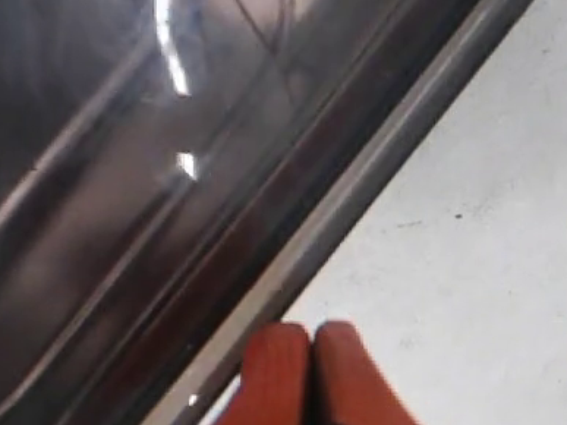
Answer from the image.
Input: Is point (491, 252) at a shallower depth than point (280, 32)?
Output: No
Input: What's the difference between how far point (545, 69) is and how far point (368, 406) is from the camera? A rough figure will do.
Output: 137 millimetres behind.
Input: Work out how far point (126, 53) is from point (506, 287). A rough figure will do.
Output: My estimate is 151 millimetres.
